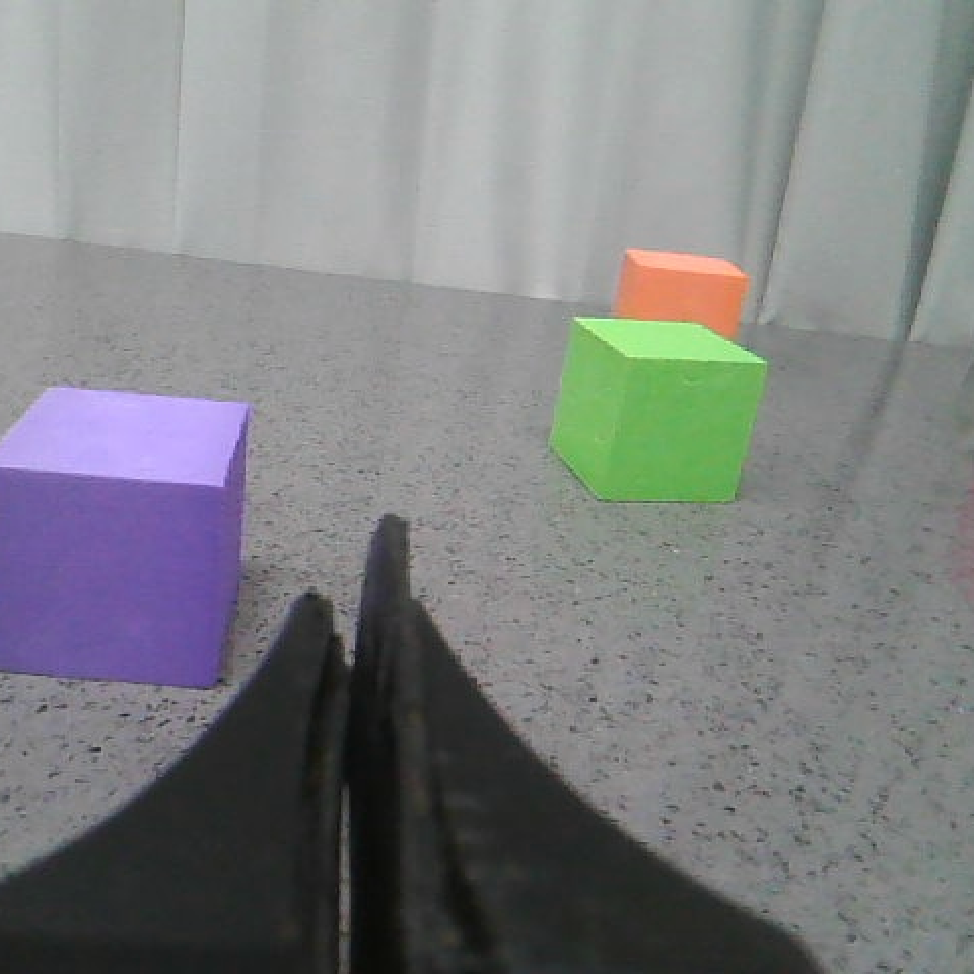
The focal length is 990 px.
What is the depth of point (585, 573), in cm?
34.7
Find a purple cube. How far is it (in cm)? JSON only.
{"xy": [114, 532], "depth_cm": 24.6}
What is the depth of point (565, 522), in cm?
38.2
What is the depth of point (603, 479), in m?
0.40
